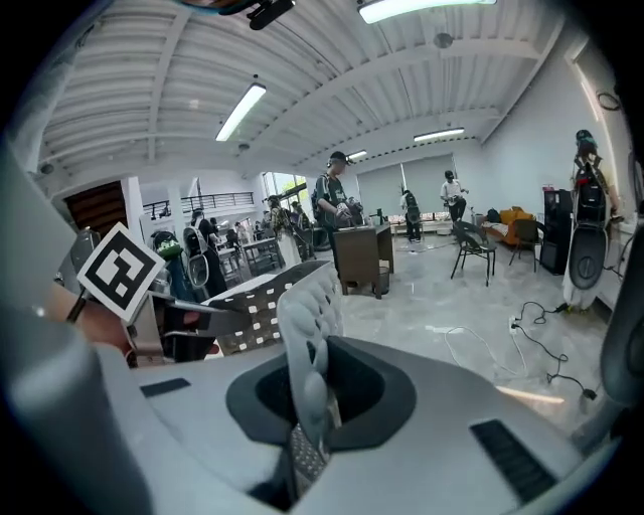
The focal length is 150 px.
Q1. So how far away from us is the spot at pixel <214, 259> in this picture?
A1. roughly 2.04 metres

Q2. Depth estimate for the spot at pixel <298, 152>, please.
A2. roughly 3.26 metres

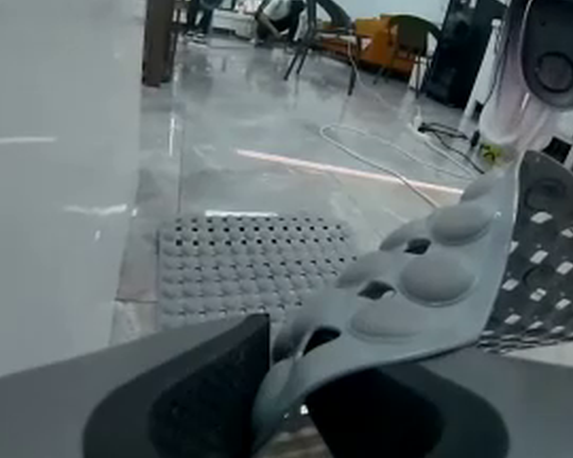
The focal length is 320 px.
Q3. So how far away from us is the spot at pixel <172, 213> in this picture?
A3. roughly 0.58 metres

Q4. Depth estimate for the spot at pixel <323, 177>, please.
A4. roughly 0.82 metres

